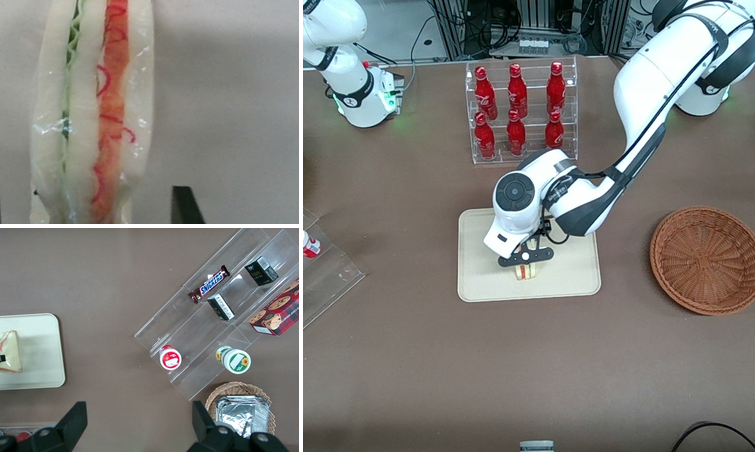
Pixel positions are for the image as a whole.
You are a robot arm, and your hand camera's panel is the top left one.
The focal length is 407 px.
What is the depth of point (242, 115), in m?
0.23
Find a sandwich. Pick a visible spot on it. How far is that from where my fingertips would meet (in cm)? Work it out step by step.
Where the fingertips would meet: at (87, 200), depth: about 16.3 cm
Sandwich: at (93, 118), depth: about 15.4 cm
Forward = object depth - fingertip depth = 15.4 - 16.3 = -0.9 cm
Right of the fingertips: about 0.3 cm
Down from the fingertips: about -3.4 cm
Total distance = sqrt(forward^2 + right^2 + down^2) = sqrt((-0.9)^2 + 0.3^2 + (-3.4)^2) = 3.5 cm
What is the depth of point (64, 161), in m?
0.15
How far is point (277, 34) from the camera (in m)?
0.22
